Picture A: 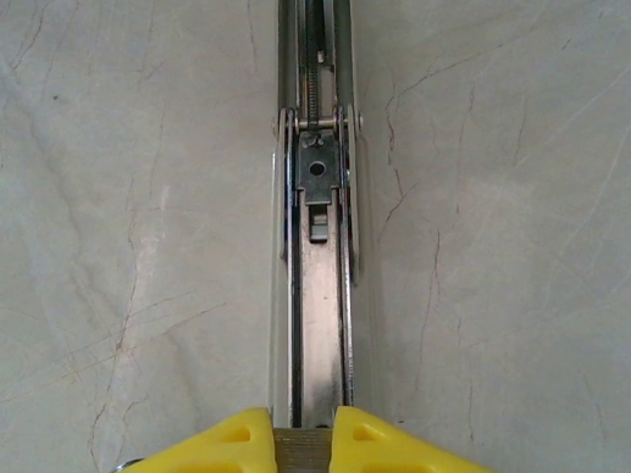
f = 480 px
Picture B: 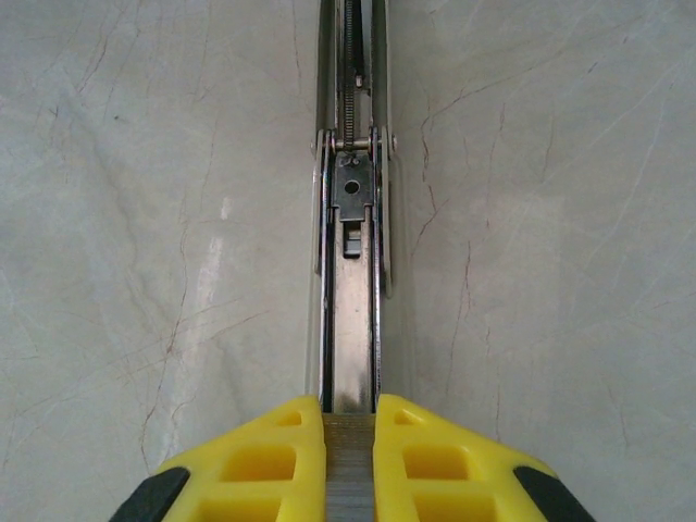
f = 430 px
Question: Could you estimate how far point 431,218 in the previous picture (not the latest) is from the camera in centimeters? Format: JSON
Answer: {"estimate_cm": 15.2}

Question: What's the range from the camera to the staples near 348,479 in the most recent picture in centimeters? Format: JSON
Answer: {"estimate_cm": 9.8}

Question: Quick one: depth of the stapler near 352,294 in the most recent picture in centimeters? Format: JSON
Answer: {"estimate_cm": 11.5}

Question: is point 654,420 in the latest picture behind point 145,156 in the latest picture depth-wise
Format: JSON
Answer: {"estimate": false}

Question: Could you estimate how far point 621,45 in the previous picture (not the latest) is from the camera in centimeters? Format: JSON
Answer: {"estimate_cm": 16.2}

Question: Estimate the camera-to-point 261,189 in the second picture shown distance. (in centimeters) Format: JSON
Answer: {"estimate_cm": 15.8}

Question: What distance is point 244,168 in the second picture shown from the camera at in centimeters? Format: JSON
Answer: {"estimate_cm": 16.1}

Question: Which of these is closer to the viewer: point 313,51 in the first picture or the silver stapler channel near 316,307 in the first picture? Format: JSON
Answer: {"estimate": "silver stapler channel near 316,307 in the first picture"}

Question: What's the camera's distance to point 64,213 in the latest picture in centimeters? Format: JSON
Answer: {"estimate_cm": 16.9}

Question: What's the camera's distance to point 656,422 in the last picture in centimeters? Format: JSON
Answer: {"estimate_cm": 12.0}

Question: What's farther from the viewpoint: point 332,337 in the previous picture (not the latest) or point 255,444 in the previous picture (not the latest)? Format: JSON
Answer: {"estimate": "point 332,337 in the previous picture (not the latest)"}

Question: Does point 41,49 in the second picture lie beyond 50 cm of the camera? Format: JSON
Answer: {"estimate": false}

